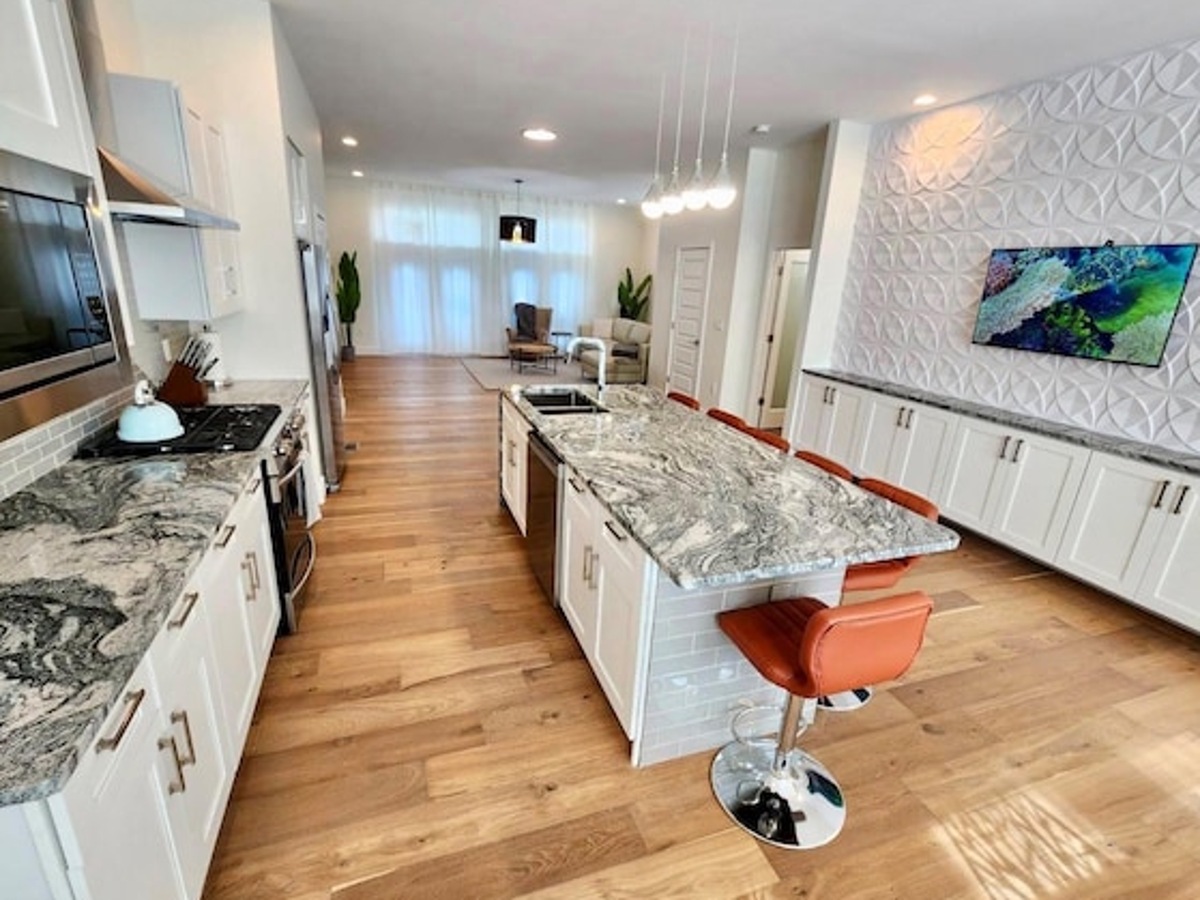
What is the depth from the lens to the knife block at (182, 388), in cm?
255.9
